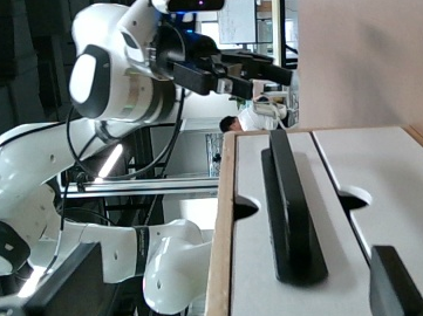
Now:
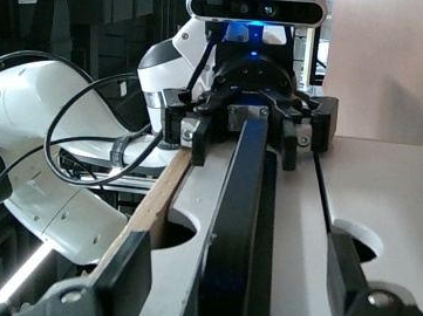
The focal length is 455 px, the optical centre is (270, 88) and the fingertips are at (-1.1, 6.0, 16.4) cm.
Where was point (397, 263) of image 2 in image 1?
[383, 208]
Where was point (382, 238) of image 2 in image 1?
[370, 193]
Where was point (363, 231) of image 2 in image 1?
[358, 190]
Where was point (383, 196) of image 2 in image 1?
[364, 165]
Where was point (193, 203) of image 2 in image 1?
[249, 189]
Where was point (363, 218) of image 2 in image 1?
[355, 182]
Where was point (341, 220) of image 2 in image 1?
[342, 186]
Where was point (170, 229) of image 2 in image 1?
[238, 208]
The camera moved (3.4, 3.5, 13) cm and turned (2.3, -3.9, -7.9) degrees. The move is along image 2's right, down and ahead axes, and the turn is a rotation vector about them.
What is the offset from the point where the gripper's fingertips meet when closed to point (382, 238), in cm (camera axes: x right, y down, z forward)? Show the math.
Same point in image 1: (370, 193)
Lens distortion: small, but there's too little parallax to triangulate reliably
Depth by eye ~ 21.1 cm
Right of the camera = (x - centre x) * depth / focal length = (382 - 270) * 21.1 / 455 = 5.2 cm
Down from the camera = (y - centre y) * depth / focal length = (238 - 88) * 21.1 / 455 = 7.0 cm
From the fingertips = (right, down, depth) - fingertips = (5.2, 7.0, 21.1) - (-1.1, 6.0, 16.4) = (6.3, 1.0, 4.7) cm
Between the fingers? no
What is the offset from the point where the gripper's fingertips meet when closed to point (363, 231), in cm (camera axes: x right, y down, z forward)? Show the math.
Same point in image 1: (358, 190)
Lens distortion: small, but there's too little parallax to triangulate reliably
Depth by eye ~ 22.0 cm
Right of the camera = (x - centre x) * depth / focal length = (363 - 270) * 22.0 / 455 = 4.5 cm
Down from the camera = (y - centre y) * depth / focal length = (231 - 88) * 22.0 / 455 = 6.9 cm
From the fingertips = (right, down, depth) - fingertips = (4.5, 6.9, 22.0) - (-1.1, 6.0, 16.4) = (5.6, 0.9, 5.6) cm
Between the fingers? no
